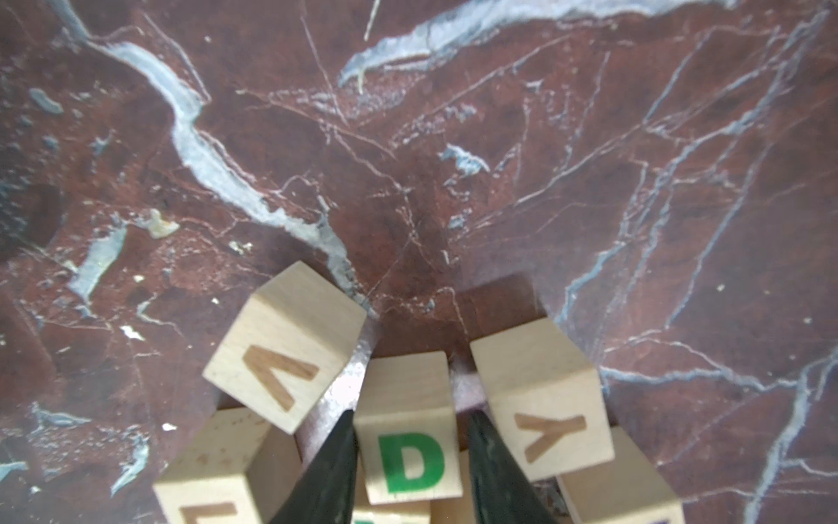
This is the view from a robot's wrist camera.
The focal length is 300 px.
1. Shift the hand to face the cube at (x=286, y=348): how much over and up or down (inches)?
Left by 1.3 in, up by 1.3 in.
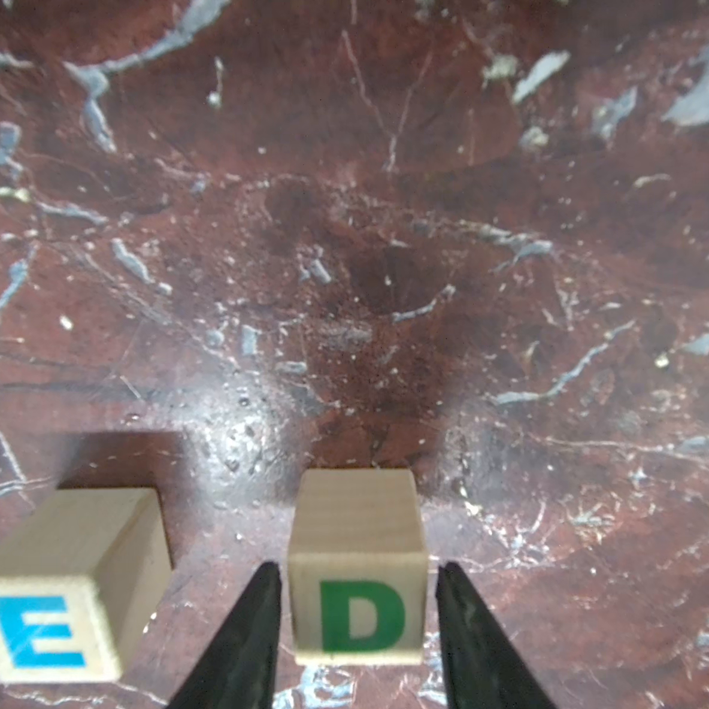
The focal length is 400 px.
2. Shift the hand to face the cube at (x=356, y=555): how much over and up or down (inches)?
Left by 0.0 in, up by 0.6 in.
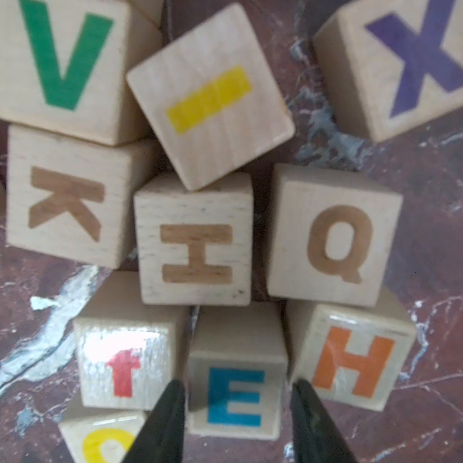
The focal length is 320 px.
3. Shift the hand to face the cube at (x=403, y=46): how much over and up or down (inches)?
Right by 1.4 in, up by 3.4 in.
